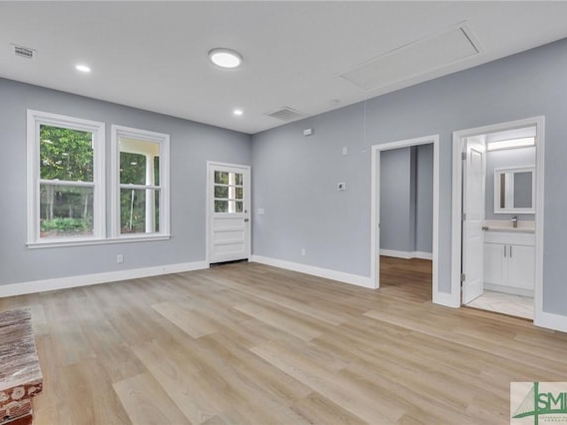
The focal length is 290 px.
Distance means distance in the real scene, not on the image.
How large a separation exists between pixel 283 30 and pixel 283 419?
3.09 meters

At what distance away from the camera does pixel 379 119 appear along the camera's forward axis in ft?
13.8

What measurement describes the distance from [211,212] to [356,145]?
3145mm

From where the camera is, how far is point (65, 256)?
170 inches

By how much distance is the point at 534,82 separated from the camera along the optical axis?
9.44ft

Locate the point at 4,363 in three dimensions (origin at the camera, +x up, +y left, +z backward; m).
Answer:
(-0.72, 1.32, -1.42)

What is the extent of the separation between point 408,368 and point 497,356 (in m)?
0.81

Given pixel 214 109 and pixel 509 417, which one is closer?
pixel 509 417

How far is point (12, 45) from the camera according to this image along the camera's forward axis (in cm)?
310

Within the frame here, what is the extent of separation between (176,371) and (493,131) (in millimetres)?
3894

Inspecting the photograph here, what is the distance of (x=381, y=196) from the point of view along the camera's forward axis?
25.5 feet

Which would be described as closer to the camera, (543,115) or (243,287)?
(543,115)

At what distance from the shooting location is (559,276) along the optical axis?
2.74 m

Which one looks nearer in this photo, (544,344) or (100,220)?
(544,344)

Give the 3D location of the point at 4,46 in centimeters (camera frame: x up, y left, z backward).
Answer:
(173, 290, -312)

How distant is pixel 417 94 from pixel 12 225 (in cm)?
563

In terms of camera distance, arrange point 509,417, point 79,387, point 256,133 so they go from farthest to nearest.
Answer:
point 256,133 → point 79,387 → point 509,417

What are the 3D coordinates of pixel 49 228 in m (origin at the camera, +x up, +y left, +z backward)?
(-0.24, 3.38, -4.31)

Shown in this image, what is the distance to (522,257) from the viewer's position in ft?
12.6

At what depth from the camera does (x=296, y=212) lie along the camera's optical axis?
5.57 m

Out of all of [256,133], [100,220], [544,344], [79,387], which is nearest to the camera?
[79,387]

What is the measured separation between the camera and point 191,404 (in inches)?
70.0

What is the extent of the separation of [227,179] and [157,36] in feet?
11.6
